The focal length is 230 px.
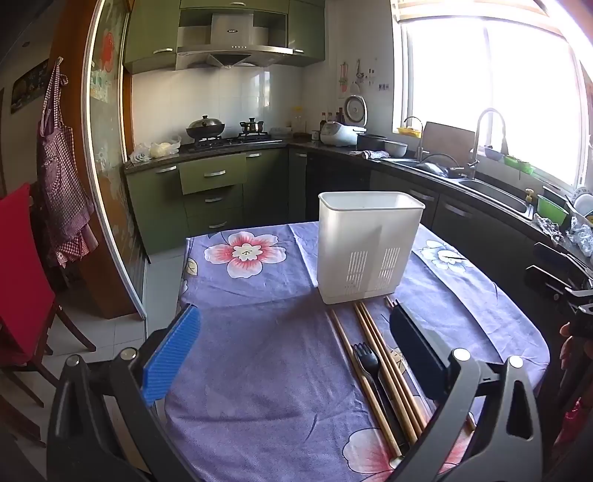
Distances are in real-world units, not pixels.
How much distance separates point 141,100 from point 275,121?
4.434ft

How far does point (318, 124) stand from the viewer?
1997mm

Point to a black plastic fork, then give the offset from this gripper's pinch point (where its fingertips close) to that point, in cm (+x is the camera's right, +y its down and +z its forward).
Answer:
[365, 357], offset (8.7, 10.4, 11.1)

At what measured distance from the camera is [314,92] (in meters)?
1.911

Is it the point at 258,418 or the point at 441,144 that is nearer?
the point at 258,418

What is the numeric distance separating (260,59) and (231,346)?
215.5 centimetres

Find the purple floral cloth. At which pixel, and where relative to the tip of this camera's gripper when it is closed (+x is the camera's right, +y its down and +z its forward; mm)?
(259,296), offset (-55, 49, 220)

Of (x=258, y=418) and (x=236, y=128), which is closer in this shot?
(x=258, y=418)

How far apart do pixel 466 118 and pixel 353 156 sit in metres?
0.867

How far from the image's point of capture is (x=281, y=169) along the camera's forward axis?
1.765 meters

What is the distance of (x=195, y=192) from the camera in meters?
1.412

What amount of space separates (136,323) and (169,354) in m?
1.403

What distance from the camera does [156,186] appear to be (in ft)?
4.391

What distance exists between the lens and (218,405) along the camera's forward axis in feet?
0.633

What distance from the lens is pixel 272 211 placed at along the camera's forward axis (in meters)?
1.914

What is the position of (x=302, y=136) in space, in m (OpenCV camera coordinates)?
(0.083, -1.096, 2.158)

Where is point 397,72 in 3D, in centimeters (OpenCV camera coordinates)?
(75.9, -125.2, 119.8)

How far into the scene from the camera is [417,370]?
0.228 ft

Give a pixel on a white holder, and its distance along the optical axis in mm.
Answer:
[368,246], 286 mm
